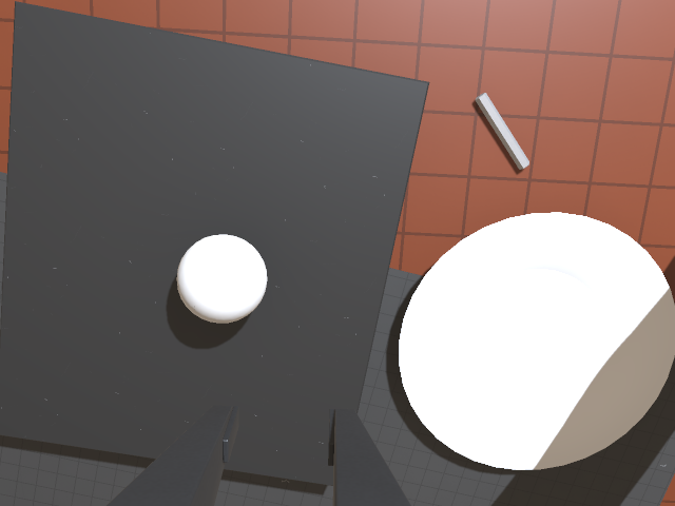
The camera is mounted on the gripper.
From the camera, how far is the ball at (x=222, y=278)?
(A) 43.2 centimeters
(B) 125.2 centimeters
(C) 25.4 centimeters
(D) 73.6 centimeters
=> C
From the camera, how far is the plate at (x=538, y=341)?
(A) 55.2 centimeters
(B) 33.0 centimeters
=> B
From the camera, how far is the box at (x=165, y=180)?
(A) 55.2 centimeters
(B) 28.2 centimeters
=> B
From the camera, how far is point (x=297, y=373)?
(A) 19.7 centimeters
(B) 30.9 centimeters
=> B
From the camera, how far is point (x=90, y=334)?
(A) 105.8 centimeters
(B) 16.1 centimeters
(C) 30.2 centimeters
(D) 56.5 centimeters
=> C
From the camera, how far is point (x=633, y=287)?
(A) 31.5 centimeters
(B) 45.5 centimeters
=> A
